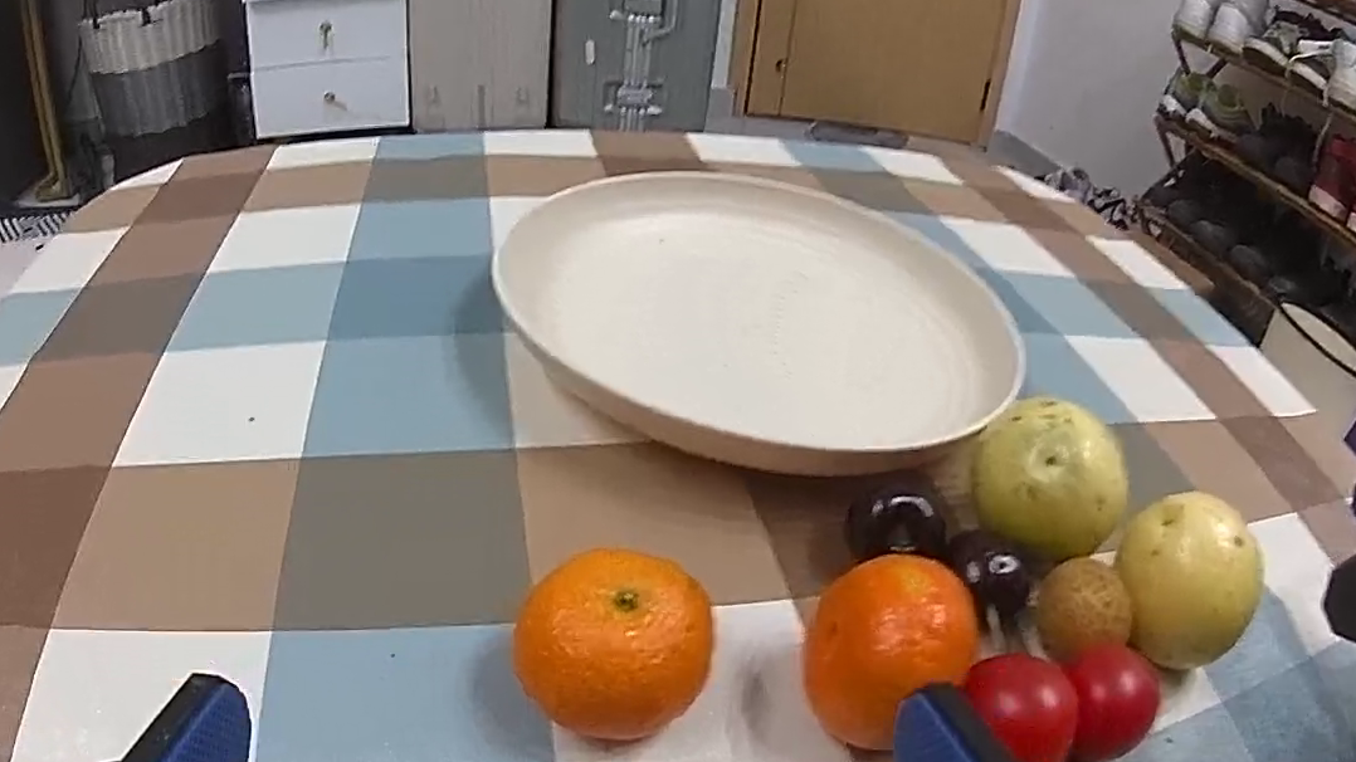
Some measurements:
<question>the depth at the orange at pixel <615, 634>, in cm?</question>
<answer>14.4 cm.</answer>
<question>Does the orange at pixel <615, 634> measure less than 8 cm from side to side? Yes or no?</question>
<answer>Yes.</answer>
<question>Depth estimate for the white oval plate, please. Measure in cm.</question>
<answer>28.7 cm.</answer>
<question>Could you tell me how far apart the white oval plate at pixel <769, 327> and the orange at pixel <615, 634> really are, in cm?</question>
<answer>17.9 cm.</answer>
